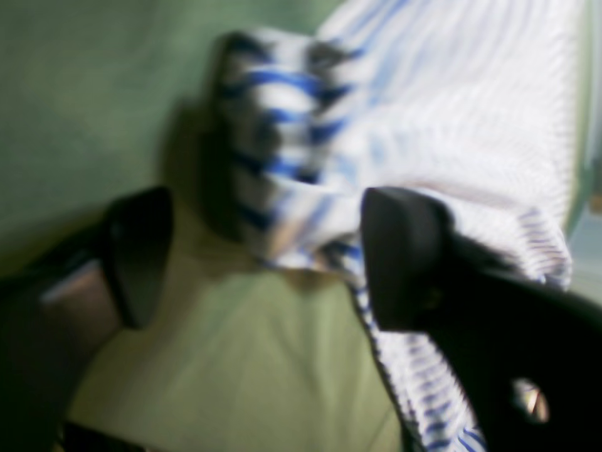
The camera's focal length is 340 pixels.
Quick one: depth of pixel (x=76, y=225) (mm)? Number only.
103
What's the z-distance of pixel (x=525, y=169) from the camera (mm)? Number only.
380
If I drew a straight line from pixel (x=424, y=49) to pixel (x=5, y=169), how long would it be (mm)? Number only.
217
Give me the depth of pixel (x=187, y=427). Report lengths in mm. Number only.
155
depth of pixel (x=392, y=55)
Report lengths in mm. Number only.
191
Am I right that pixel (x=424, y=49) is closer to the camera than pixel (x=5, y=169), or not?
no
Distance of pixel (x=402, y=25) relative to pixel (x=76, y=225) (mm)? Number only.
190
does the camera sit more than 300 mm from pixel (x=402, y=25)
no
